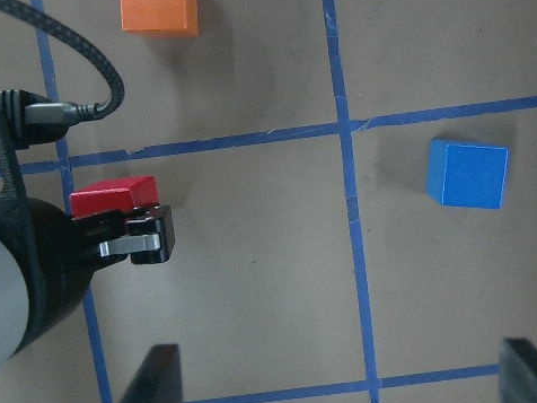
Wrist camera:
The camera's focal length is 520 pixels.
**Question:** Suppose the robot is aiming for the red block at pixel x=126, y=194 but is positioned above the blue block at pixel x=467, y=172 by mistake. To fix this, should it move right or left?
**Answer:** left

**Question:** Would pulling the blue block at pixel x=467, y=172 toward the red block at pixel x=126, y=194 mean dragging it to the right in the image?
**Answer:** no

